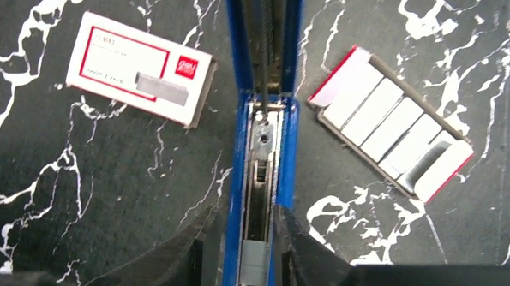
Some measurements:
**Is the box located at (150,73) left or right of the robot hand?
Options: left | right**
left

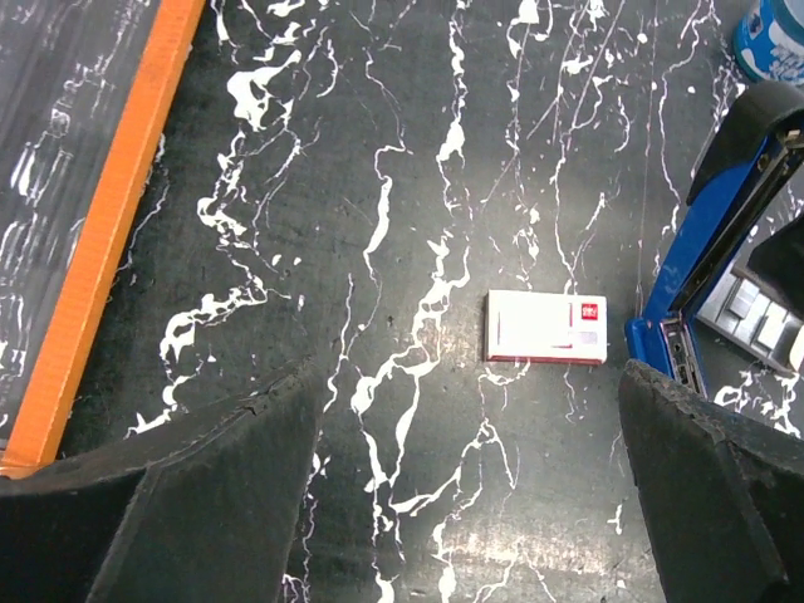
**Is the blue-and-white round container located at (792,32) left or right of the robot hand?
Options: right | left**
right

